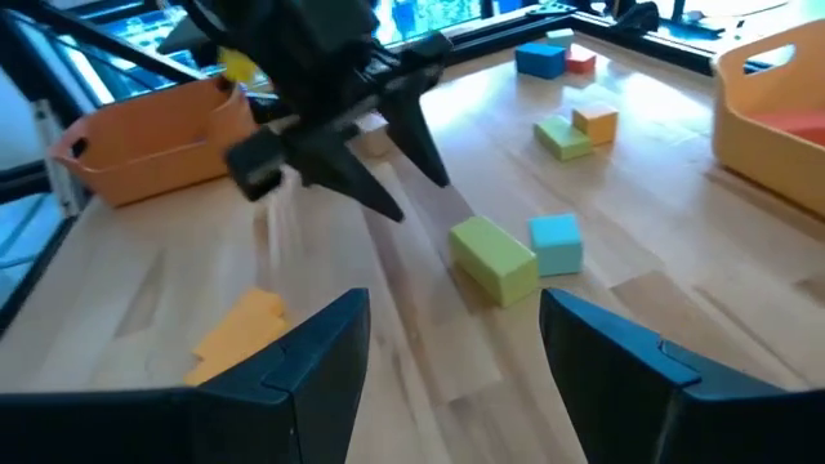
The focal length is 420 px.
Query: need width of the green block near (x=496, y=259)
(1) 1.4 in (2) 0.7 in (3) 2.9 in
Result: (1)
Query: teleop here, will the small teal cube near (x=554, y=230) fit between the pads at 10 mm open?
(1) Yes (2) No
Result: (2)
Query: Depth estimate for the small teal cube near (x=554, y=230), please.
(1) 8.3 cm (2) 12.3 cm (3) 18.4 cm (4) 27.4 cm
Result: (4)
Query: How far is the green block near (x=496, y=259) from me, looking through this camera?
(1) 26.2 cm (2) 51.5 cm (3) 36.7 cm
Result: (1)
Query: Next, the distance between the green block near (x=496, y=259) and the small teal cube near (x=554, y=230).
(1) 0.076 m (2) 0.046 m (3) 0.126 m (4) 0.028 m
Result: (2)
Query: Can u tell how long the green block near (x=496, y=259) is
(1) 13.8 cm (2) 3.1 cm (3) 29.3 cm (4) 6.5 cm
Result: (4)
